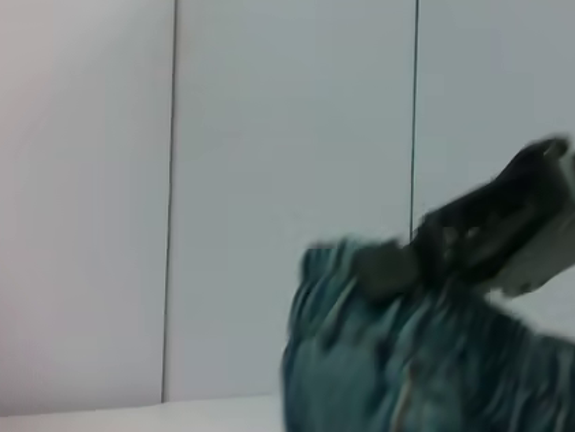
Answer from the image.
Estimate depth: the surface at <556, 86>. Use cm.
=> 106.9
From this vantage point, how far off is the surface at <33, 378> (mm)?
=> 1026
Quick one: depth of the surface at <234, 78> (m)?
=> 1.151
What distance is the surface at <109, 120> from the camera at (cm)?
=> 107.3
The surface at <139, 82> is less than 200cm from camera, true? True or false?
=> true
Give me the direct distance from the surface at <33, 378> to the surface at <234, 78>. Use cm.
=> 47.1
